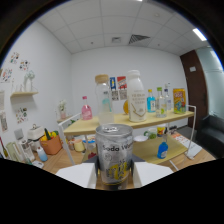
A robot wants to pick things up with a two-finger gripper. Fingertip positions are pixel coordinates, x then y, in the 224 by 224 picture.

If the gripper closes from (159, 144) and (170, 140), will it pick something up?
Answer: Yes

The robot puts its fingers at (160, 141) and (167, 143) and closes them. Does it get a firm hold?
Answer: Yes

